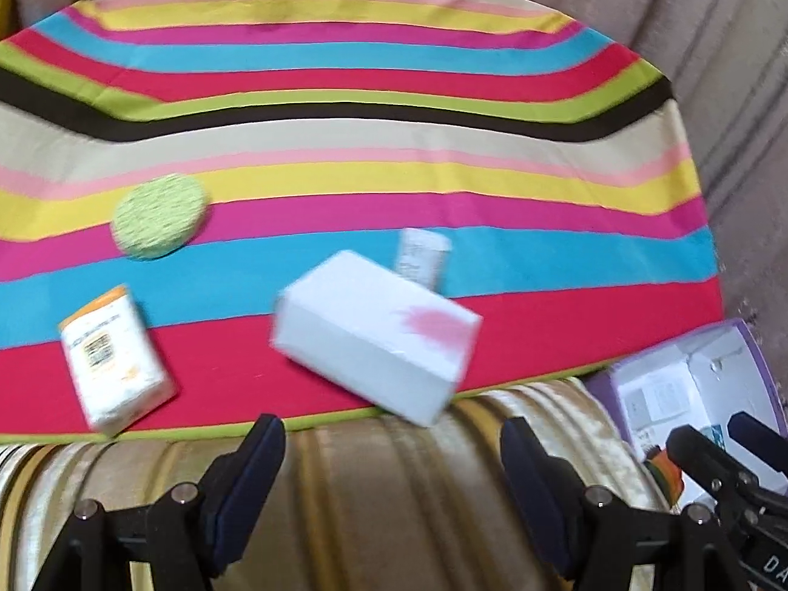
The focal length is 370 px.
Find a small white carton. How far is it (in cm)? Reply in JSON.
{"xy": [422, 255], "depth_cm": 19.9}
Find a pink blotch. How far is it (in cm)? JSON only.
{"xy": [441, 326], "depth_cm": 17.9}
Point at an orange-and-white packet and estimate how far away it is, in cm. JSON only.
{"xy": [113, 358], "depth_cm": 15.4}
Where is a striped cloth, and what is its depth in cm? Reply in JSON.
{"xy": [328, 94], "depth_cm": 37.1}
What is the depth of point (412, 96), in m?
0.399
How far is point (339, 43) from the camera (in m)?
0.421
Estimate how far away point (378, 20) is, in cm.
42.8
